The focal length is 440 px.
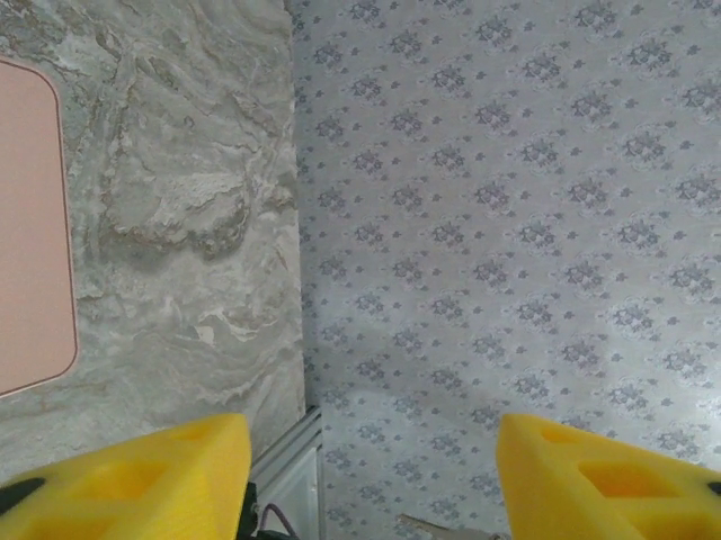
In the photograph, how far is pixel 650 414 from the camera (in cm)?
62.2

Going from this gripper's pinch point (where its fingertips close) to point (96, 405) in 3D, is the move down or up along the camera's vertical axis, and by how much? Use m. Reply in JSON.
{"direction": "down", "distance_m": 0.081}

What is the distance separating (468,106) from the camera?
2.137 ft

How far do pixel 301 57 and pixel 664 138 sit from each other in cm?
55.2

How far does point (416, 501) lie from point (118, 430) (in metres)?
0.54

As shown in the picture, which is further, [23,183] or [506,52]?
[506,52]

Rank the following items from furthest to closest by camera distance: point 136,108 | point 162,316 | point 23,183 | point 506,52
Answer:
point 506,52 → point 162,316 → point 136,108 → point 23,183

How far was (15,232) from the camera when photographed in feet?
0.77

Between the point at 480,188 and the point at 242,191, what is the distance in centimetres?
34.3

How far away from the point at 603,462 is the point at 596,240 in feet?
2.04

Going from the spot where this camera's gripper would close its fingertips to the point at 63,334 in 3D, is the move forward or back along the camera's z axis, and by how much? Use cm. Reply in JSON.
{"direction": "forward", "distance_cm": 16.8}

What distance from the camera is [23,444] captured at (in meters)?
0.32

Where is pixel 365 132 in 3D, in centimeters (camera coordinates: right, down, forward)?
(-0.1, -22.2, 70.9)

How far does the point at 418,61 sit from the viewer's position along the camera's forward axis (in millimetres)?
667

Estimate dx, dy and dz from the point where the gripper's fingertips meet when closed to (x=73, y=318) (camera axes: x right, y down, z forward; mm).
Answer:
(-180, -6, 174)

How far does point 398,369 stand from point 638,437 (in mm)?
364

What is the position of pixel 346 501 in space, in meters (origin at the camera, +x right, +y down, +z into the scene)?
(-0.036, 0.424, 0.808)

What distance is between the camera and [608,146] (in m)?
0.60

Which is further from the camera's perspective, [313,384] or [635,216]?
[313,384]

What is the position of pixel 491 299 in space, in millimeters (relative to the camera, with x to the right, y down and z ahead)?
(192, 45, 676)

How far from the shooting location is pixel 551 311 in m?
0.65

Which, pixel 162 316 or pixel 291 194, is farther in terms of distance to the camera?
pixel 291 194

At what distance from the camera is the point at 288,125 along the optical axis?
0.66 meters

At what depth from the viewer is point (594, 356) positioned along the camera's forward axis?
63.7 cm

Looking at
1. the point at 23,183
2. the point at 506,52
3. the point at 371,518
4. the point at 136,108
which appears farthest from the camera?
the point at 371,518

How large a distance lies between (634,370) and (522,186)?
0.31 meters

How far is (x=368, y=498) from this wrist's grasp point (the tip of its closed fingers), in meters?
0.80
